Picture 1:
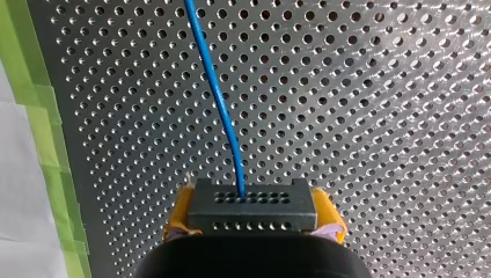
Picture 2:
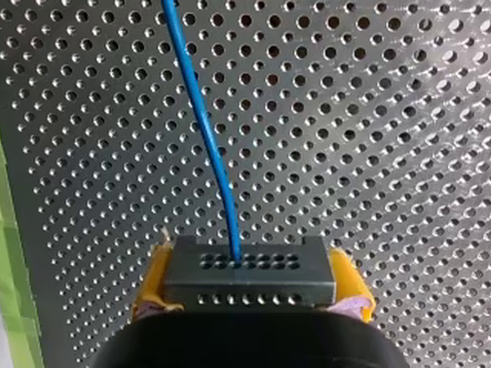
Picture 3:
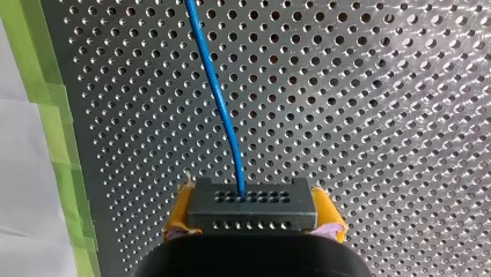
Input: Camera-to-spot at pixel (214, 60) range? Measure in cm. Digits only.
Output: 35.3
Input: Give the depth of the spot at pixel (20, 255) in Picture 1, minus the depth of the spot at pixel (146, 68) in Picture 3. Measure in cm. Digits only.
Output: 18.3
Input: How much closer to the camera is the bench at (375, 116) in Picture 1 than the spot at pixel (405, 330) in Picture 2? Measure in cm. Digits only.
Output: 8.4
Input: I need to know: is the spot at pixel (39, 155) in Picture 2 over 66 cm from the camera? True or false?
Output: false
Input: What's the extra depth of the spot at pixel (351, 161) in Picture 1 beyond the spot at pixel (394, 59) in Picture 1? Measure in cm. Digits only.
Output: 5.8
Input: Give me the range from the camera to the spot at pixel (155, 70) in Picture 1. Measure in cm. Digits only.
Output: 35.9
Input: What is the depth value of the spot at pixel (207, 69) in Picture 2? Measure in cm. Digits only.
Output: 34.6
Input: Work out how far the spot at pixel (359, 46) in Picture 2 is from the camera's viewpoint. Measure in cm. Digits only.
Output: 32.4
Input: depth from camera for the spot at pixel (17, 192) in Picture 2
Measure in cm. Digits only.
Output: 42.4
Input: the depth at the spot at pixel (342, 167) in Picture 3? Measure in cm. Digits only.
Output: 39.2
